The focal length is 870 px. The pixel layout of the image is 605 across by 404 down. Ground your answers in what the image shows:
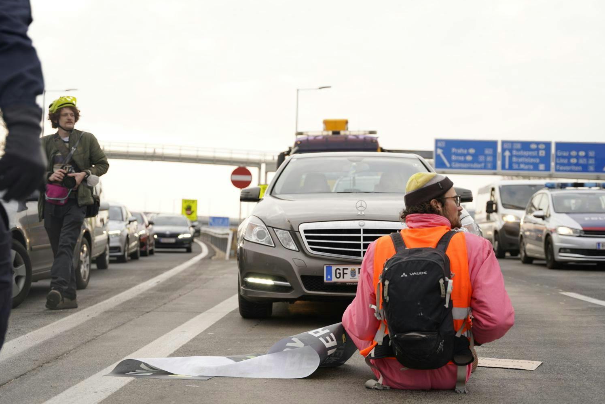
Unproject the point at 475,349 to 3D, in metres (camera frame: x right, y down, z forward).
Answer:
(1.22, 1.04, 6.11)

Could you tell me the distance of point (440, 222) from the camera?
14.5 feet

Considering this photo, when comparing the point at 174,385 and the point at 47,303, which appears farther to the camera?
the point at 47,303

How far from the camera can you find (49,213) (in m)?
8.25

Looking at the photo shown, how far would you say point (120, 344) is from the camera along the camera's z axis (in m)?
6.15

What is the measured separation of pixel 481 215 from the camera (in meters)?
26.8

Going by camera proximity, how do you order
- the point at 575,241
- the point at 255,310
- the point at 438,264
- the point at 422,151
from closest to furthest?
the point at 438,264, the point at 255,310, the point at 575,241, the point at 422,151

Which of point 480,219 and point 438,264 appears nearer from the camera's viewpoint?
point 438,264

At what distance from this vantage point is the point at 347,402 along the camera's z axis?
4.25 m

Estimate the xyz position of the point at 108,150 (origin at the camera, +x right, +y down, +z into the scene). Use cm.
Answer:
(-1753, -469, 7836)

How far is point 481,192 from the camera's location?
90.7ft

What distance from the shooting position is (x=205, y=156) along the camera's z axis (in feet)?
257

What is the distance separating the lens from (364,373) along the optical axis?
16.6 feet

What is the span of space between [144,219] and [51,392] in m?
21.9

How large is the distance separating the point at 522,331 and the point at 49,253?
5562 millimetres

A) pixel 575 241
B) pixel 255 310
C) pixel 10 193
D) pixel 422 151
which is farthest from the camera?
pixel 422 151

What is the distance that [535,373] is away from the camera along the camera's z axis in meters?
5.08

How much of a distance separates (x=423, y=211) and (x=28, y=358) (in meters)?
2.77

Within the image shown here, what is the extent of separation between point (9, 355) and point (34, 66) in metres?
3.85

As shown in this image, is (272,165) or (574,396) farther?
(272,165)

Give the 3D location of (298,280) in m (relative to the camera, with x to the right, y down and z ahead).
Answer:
(-0.03, 0.64, 7.06)

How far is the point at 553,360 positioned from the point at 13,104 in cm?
426

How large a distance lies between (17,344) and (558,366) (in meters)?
3.70
